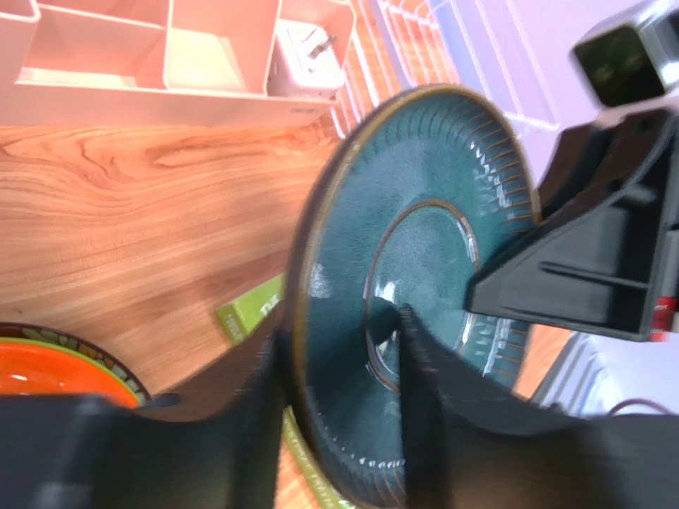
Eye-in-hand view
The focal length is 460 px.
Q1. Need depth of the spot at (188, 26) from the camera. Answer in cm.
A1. Relative to the camera, the spot at (188, 26) sits at a depth of 32.5 cm.

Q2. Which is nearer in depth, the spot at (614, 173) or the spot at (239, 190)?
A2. Between the spot at (614, 173) and the spot at (239, 190), the one closer to the camera is the spot at (614, 173).

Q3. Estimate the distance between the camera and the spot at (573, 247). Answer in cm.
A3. Looking through the camera, the spot at (573, 247) is about 19.2 cm away.

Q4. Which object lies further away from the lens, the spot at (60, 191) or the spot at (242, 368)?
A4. Checking the spot at (60, 191) against the spot at (242, 368), the farther from the camera turns out to be the spot at (60, 191).

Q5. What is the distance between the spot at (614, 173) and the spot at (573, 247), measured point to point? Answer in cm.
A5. The distance from the spot at (614, 173) to the spot at (573, 247) is 3.6 cm.

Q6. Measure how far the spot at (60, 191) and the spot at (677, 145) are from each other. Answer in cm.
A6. The direct distance between the spot at (60, 191) and the spot at (677, 145) works out to 30.8 cm.

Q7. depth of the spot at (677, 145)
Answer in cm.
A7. The spot at (677, 145) is at a depth of 18.7 cm.

